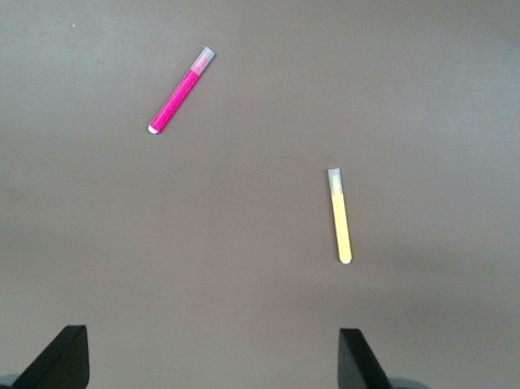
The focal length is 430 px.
Q: Compute the left/right, up/down and forward/back components of the move to the yellow pen at (x=334, y=174), in the hand frame.
A. left: 13.5 centimeters, up: 2.5 centimeters, forward: 41.5 centimeters
B. right: 13.5 centimeters, down: 2.5 centimeters, forward: 41.5 centimeters
C. right: 13.5 centimeters, up: 2.5 centimeters, forward: 41.5 centimeters
D. left: 13.5 centimeters, down: 2.5 centimeters, forward: 41.5 centimeters
A: C
Q: Is the pink pen at (x=161, y=119) higher or lower than the gripper's aim point in the wrist camera, and by what distance?
A. up: 9.9 centimeters
B. down: 9.9 centimeters
A: A
Q: Which way should the end effector shift to line up with the pink pen at (x=161, y=119), left or right?
A. left
B. right
A: A
Q: Tell me the distance from the viewpoint to the pink pen at (x=161, y=119).
A. 38.4 centimeters
B. 56.3 centimeters
A: B
